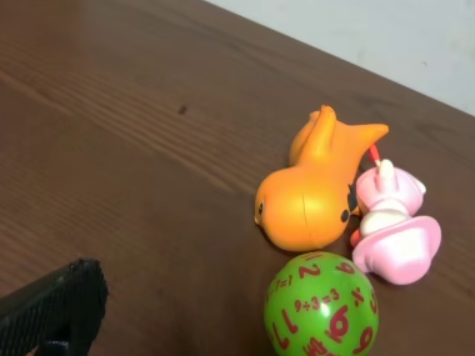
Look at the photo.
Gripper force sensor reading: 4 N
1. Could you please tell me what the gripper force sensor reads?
The gripper force sensor reads 4 N.
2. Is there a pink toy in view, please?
Yes, there is a pink toy in view.
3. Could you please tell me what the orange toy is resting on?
The orange toy is resting on a brown wooden surface.
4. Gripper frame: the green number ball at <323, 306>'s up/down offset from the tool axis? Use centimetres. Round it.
10 down
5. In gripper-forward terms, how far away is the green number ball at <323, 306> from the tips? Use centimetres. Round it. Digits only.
8
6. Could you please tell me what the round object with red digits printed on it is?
A green ball
